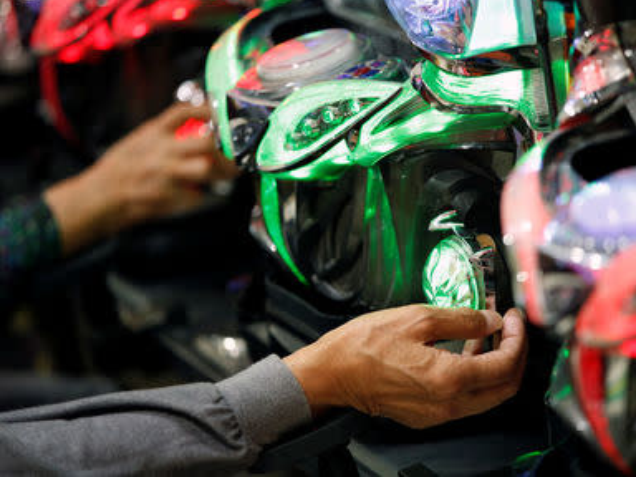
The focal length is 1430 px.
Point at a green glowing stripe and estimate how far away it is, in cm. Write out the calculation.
Pixel: (277, 224)
Endpoints: (262, 176), (302, 282)
Size in the image = sqrt((302 - 262)**2 + (282 - 176)**2) = 113 px
True size ~ 8.1 cm
Depth = focal length * true size / size in the image = 1430 * 8.1 / 113 = 102.5 cm
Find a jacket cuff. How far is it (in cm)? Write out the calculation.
Pixel: (267, 399)
Endpoints: (237, 375), (295, 428)
Size in the image = sqrt((295 - 237)**2 + (428 - 375)**2) = 79 px
True size ~ 5.0 cm
Depth = focal length * true size / size in the image = 1430 * 5.0 / 79 = 90.5 cm
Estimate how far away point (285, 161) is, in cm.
95.8
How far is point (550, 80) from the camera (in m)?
0.841
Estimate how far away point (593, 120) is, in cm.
77.0
